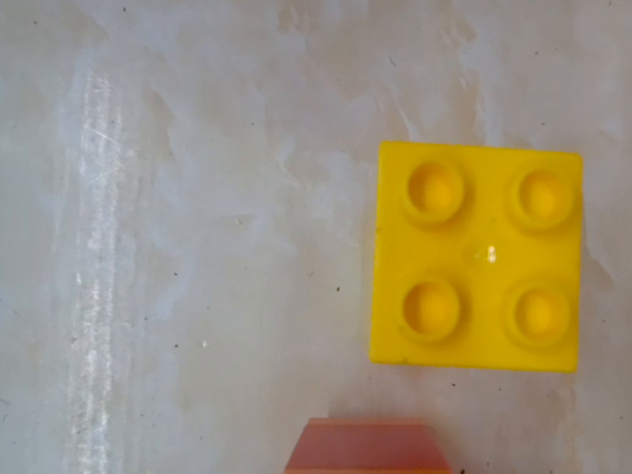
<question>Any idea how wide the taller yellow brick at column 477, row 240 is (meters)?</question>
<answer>0.032 meters</answer>
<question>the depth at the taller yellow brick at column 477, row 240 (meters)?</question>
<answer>0.085 meters</answer>
